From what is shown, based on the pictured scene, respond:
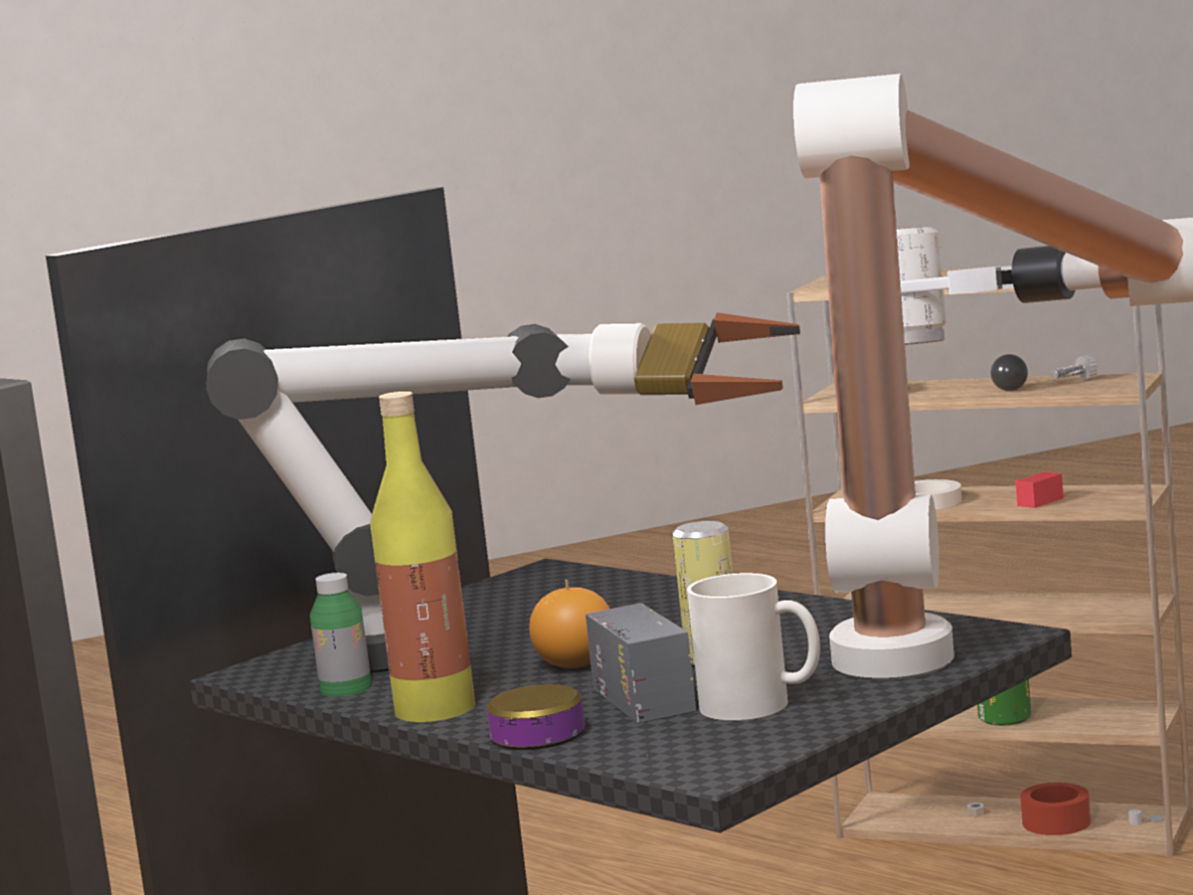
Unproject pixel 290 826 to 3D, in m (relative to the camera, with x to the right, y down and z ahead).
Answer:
(-0.347, 0.430, 2.553)

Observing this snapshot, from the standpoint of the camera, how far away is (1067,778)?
3797mm

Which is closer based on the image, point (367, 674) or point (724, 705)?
point (724, 705)

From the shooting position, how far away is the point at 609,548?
5751mm

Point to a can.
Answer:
[536, 717]

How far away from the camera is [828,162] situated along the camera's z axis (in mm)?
2024

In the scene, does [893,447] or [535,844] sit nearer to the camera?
[893,447]

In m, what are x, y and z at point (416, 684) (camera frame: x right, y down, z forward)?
(-0.166, 0.219, 2.075)

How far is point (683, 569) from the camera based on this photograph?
2.134 m

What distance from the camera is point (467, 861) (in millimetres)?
2751

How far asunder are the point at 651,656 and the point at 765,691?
10.5cm

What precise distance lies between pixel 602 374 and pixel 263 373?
36.3cm

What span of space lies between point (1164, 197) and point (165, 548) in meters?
4.532

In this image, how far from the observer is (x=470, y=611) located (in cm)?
245.3

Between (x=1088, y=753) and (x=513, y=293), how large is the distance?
2.276 m

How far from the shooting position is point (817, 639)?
198.4 cm

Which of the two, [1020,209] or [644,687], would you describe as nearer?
[644,687]

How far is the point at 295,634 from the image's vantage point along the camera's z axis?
254.1cm
